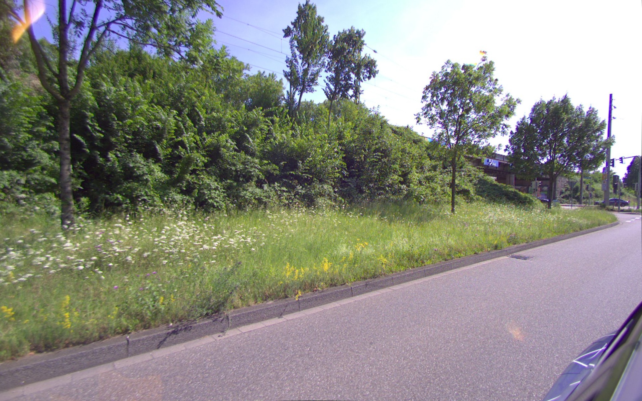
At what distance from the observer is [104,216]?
335 inches

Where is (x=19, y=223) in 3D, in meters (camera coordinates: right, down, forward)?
(-6.49, 0.56, 7.24)

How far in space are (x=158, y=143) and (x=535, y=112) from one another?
2555 centimetres

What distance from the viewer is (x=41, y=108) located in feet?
32.8

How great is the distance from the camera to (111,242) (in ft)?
18.9

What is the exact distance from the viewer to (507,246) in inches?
355

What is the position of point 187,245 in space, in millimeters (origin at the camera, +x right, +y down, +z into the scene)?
(-2462, 887, 6301)

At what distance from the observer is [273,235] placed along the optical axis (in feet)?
22.2

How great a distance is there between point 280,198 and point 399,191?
29.9ft

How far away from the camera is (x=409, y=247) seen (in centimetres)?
678

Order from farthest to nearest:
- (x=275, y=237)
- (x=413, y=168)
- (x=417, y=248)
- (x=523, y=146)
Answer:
(x=523, y=146) → (x=413, y=168) → (x=275, y=237) → (x=417, y=248)

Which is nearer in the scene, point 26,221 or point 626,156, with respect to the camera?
point 26,221

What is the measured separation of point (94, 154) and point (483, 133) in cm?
1721

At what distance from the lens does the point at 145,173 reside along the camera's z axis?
933cm

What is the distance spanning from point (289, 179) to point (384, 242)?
5.82 meters

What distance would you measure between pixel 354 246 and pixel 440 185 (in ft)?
47.9

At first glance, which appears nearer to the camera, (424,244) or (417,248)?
(417,248)

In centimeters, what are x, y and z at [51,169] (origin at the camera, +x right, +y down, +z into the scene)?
(-673, -67, 843)

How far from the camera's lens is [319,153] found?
13050 mm

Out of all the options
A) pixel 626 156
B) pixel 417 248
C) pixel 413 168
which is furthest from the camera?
pixel 626 156

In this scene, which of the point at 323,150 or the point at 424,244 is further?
the point at 323,150

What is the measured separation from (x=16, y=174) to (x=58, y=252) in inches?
154

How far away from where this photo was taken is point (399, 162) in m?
19.3
